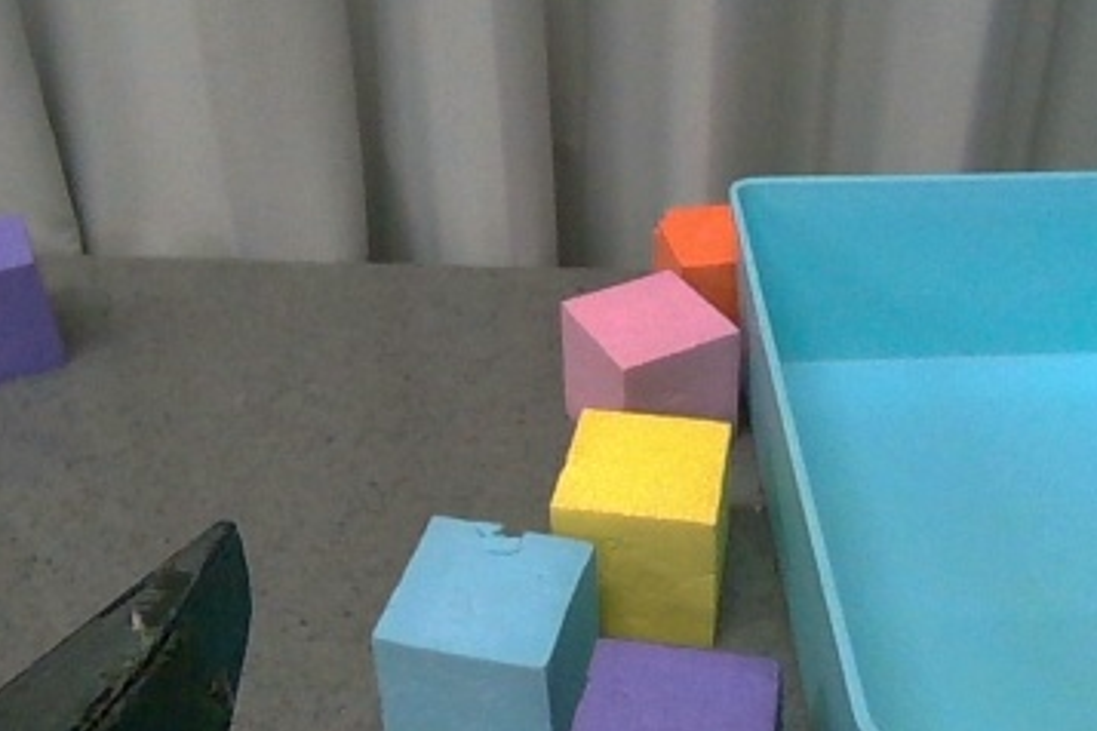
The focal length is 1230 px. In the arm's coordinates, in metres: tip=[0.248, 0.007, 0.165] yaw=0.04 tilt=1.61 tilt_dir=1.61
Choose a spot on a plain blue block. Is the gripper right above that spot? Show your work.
Plain blue block: pixel (483, 637)
Spot straight below the gripper: below the picture
Gap right in the picture ≈ -0.059 m
Gap up in the picture ≈ 0.214 m
Picture right, in the arm's axes = (cos(yaw), sin(yaw)) = (cos(0.04), sin(0.04)) = (0.999, 0.040)
Picture up, in the arm's axes = (-sin(yaw), cos(yaw)) = (-0.040, 0.999)
Move = gap right × picture right + gap up × picture up = -0.059 × (0.999, 0.040) + 0.214 × (-0.040, 0.999) = (-0.068, 0.211) m
New position = tip + move = (0.248, 0.007) + (-0.068, 0.211) = (0.180, 0.218) m
Distance to move = √((-0.068)² + 0.211²) = 0.222 m
Lined up (within 0.02 m)? 0.222 ≥ 0.02, so no
